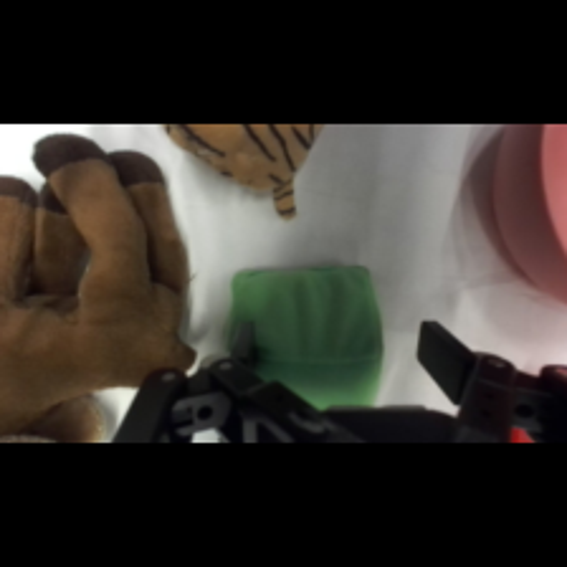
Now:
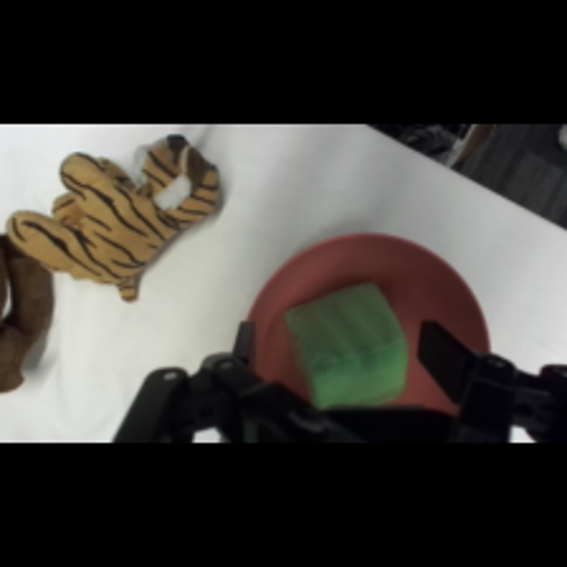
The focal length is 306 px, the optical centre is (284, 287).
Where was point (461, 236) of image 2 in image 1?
out of view
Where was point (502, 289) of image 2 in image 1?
out of view
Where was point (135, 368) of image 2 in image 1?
hidden
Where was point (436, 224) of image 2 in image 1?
out of view
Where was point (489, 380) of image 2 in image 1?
on the gripper
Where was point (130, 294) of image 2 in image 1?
[290, 205]
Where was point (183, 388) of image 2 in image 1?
on the gripper
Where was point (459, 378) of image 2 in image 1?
on the gripper
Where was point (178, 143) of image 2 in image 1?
out of view
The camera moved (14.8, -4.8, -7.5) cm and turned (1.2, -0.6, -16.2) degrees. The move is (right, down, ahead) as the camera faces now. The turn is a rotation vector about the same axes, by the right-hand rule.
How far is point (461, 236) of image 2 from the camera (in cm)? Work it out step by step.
Match in image 1: out of view, so can't triangulate
Estimated depth ≈ 27.3 cm
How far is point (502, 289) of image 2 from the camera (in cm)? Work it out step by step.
Match in image 1: out of view, so can't triangulate
Estimated depth ≈ 27.6 cm
